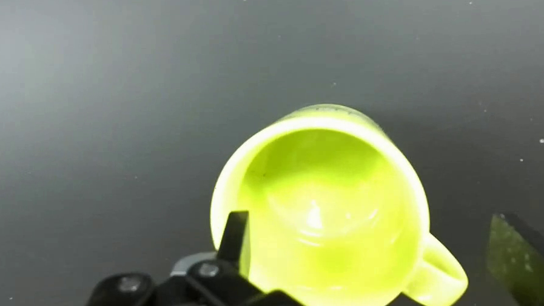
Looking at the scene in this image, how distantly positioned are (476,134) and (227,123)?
5.74 inches

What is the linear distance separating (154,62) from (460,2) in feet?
0.57

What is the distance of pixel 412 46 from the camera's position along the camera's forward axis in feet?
0.81

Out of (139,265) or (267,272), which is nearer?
(267,272)

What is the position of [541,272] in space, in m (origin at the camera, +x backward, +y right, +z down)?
(-0.124, 0.078, 0.035)

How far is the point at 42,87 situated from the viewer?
11.10 inches

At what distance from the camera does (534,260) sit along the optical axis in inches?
5.00

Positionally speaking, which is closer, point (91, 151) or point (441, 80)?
point (441, 80)

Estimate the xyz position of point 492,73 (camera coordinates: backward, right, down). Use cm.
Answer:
(-24.5, 12.2, -4.4)

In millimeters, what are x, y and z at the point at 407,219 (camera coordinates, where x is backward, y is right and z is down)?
(-190, 59, 29)

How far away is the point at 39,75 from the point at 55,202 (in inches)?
3.17

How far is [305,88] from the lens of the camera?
26.0 cm

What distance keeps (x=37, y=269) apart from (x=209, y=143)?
0.498ft

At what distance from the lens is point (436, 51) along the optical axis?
0.811ft

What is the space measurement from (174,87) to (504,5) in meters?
0.19

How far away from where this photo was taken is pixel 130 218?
0.29 m

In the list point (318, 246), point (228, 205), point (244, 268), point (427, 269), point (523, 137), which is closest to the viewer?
point (244, 268)

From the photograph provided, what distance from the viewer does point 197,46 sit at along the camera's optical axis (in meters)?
0.27

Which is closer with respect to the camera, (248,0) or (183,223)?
(248,0)

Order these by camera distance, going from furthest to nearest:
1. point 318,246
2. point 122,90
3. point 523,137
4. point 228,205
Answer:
point 122,90 > point 523,137 > point 318,246 > point 228,205

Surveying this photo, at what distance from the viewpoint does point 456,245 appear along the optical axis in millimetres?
264

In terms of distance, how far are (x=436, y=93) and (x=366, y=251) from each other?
0.333 ft

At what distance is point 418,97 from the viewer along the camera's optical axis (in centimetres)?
25.3
